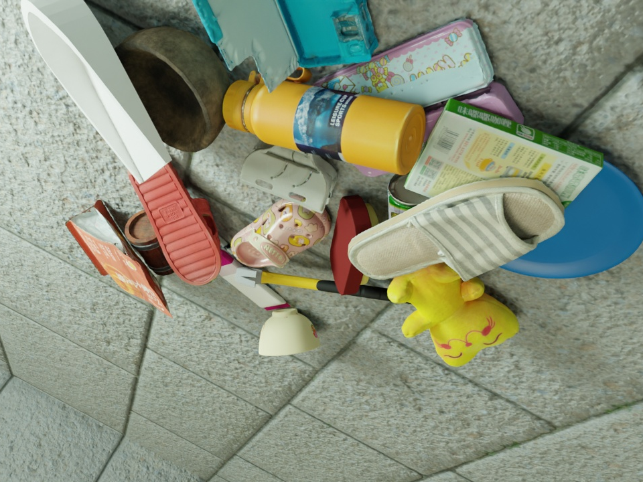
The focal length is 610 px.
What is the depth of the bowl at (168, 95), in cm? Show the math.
Edges: (143, 29), (205, 148)
Actual size across the line of sight ≈ 17.0 cm
Size in pixels = √((205 − 143)² + (148 − 29)²) = 134 px
Depth = focal length × actual size / size in pixels = 610 × 17.0 / 134 = 77.4 cm
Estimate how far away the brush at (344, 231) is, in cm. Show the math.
Edges: (359, 195), (342, 295)
Actual size across the line of sight ≈ 14.6 cm
Size in pixels = √((359 − 342)² + (295 − 195)²) = 101 px
Depth = focal length × actual size / size in pixels = 610 × 14.6 / 101 = 88.2 cm
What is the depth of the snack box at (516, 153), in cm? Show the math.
Edges: (426, 141), (578, 195)
Actual size across the line of sight ≈ 17.7 cm
Size in pixels = √((578 − 426)² + (195 − 141)²) = 161 px
Depth = focal length × actual size / size in pixels = 610 × 17.7 / 161 = 67.1 cm
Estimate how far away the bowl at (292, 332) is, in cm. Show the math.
Edges: (258, 341), (319, 341)
Actual size across the line of sight ≈ 11.5 cm
Size in pixels = 319 − 258 = 61 px
Depth = focal length × actual size / size in pixels = 610 × 11.5 / 61 = 115.0 cm
